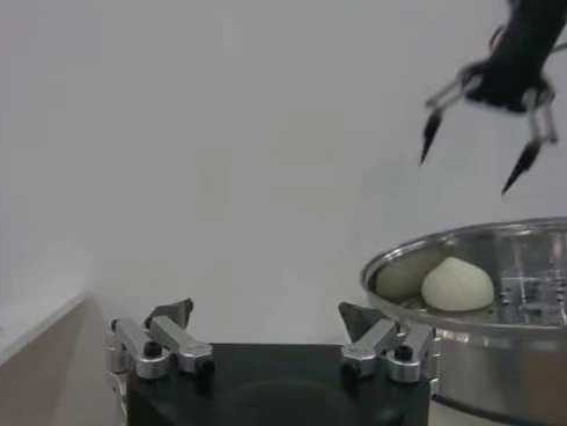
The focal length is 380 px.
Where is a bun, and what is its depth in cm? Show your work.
Position in the image: (456, 286)
Endpoints: (457, 258), (457, 310)
Apparent span = 310 - 258 = 52 px
Physical span ≈ 6.3 cm
Depth = focal length * physical span / apparent span = 380 * 6.3 / 52 = 46.0 cm
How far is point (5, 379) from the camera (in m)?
0.743
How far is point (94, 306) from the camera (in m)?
0.725
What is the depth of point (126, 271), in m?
0.717
